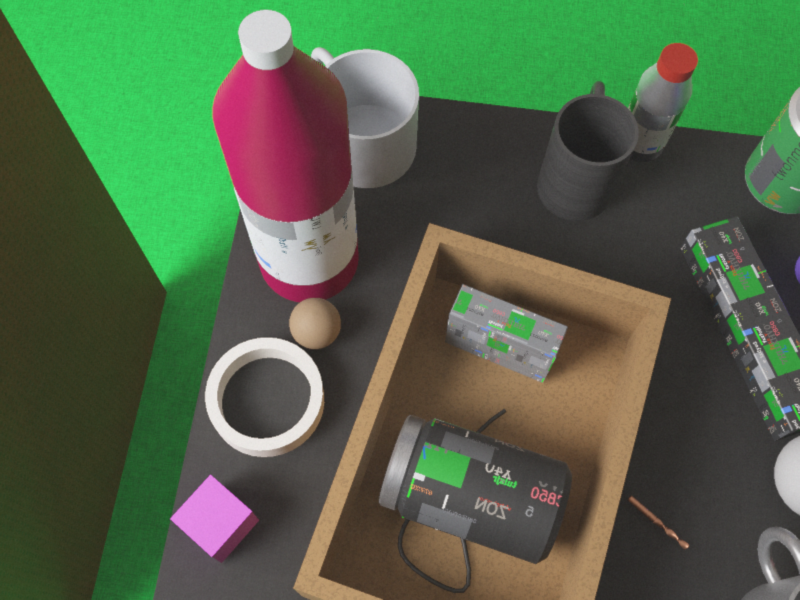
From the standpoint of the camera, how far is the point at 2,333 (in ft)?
3.120

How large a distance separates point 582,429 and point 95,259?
0.699 meters

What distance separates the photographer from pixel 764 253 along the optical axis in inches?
32.55

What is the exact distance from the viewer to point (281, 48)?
20.86 inches

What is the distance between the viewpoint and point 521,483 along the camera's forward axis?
2.177 feet

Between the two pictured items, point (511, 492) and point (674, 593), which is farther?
point (674, 593)

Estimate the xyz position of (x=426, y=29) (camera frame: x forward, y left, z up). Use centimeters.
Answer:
(170.8, -4.9, 49.9)

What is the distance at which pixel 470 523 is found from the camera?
667mm

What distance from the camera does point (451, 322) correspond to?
74.1 cm

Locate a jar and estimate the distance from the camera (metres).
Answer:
[477,488], 0.662 metres

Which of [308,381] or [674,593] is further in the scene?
[308,381]

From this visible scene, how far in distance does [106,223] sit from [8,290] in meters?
0.266

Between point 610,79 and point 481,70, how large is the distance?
0.233 m

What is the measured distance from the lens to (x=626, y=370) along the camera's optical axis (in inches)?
29.35

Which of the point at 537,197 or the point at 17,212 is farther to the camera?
the point at 17,212

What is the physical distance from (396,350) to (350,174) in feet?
0.457

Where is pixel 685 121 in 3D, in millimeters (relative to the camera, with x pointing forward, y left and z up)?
(1639, -505, 316)

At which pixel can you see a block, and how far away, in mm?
(215,519), 693 mm

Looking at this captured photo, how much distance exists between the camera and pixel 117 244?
1.252 meters
